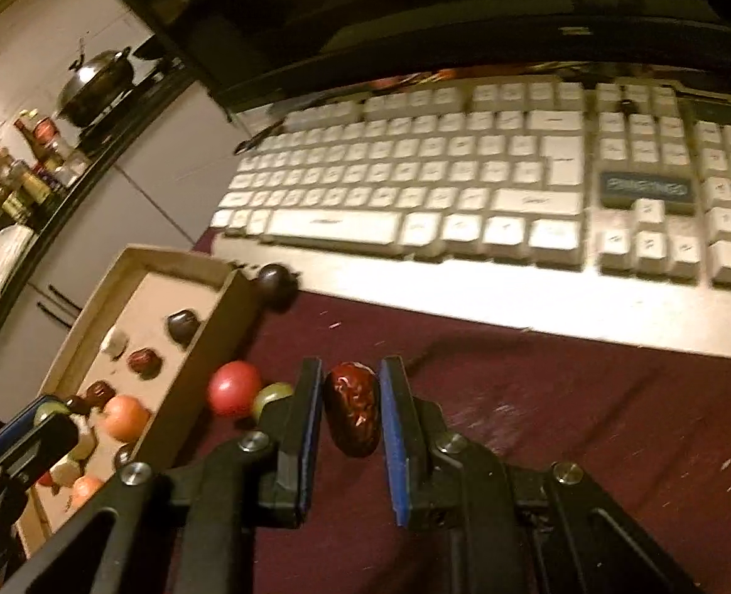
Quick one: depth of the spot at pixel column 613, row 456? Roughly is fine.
The spot at pixel column 613, row 456 appears at a camera distance of 5 inches.

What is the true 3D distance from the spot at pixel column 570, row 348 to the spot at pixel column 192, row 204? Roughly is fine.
Straight-line distance, the spot at pixel column 570, row 348 to the spot at pixel column 192, row 204: 42 inches.

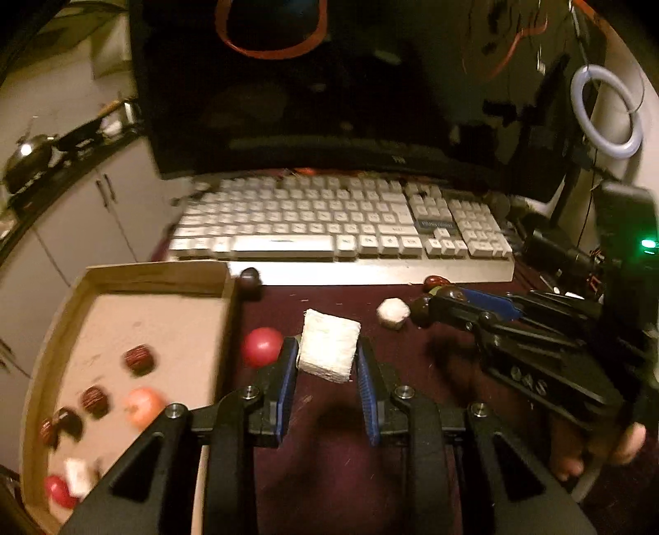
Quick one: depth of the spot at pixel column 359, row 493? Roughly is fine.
The spot at pixel column 359, row 493 appears at a camera distance of 5 inches.

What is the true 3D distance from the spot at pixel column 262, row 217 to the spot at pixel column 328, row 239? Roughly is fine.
Straight-line distance, the spot at pixel column 262, row 217 to the spot at pixel column 328, row 239: 3 inches.

